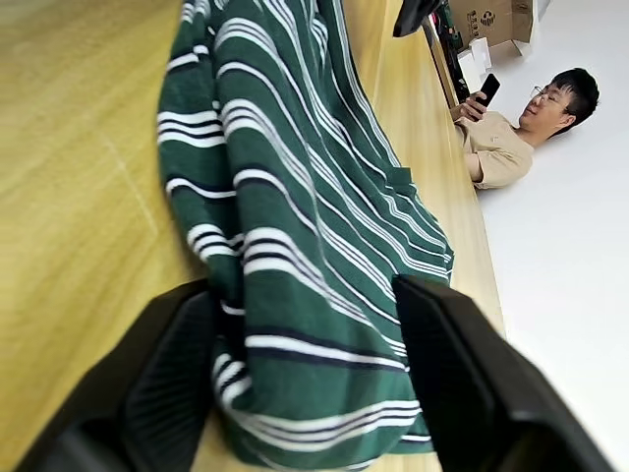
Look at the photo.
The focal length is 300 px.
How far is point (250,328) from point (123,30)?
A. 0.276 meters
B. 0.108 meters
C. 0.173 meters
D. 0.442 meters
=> B
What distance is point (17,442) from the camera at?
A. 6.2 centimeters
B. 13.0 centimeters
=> A
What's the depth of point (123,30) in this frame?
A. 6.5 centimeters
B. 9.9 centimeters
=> B
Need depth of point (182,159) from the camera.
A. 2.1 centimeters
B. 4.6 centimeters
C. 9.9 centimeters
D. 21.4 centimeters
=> C
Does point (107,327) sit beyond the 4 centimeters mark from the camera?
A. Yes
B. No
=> A
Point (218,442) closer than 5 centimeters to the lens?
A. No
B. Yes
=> A
